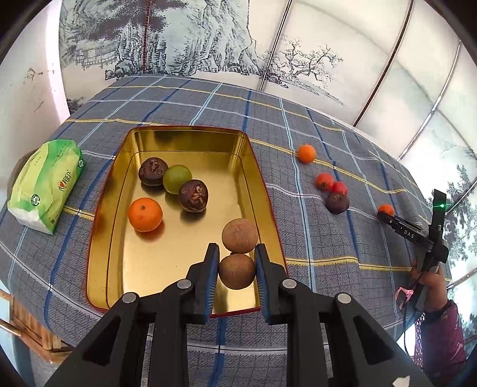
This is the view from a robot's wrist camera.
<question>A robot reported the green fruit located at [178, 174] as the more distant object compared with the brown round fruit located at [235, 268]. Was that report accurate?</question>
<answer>yes</answer>
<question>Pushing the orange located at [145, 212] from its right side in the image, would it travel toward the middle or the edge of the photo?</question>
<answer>the edge</answer>
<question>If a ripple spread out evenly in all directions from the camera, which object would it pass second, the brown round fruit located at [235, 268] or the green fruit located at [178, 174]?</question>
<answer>the green fruit</answer>
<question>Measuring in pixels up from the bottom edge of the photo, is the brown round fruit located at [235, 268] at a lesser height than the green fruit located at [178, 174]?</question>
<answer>yes</answer>
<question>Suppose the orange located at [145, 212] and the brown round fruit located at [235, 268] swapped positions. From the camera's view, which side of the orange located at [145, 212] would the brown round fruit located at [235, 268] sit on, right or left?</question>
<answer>left</answer>
